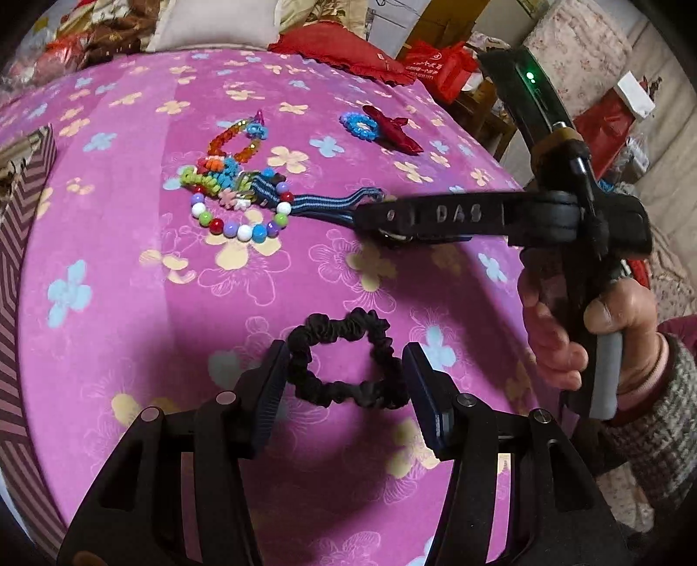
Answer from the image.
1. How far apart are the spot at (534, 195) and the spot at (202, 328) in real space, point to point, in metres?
approx 0.156m
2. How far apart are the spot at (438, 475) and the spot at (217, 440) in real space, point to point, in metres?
approx 0.128m
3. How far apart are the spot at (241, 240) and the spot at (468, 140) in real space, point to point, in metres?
approx 0.630m
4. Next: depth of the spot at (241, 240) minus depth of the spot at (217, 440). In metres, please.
Depth difference is 0.096m.
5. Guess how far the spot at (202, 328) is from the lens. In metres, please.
I'd say 0.118m.
